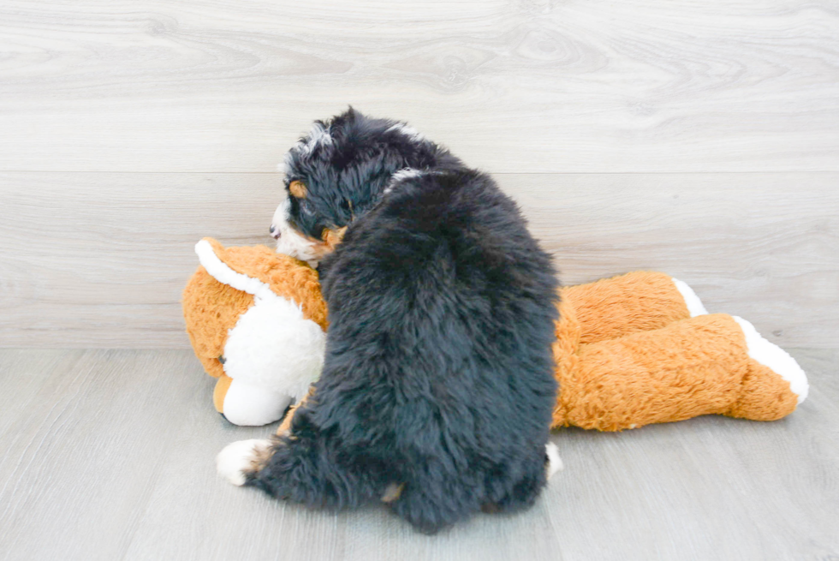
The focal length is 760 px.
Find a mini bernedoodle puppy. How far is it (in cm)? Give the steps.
Position in the image: (413, 335)
Edges: (392, 122), (430, 530)
Apparent size = sqrt((430 - 392)^2 + (530 - 122)^2) = 410 px
True size ≈ 28.1 cm
Depth = focal length * true size / apparent size = 760 * 28.1 / 410 = 52.1 cm
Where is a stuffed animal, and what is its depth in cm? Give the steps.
Position in the image: (595, 347)
Edges: (184, 313), (805, 377)
Apparent size = sqrt((805 - 184)^2 + (377 - 313)^2) = 624 px
True size ≈ 51.2 cm
Depth = focal length * true size / apparent size = 760 * 51.2 / 624 = 62.4 cm
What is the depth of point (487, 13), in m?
0.657
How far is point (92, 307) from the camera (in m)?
0.749
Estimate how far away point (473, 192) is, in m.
0.549
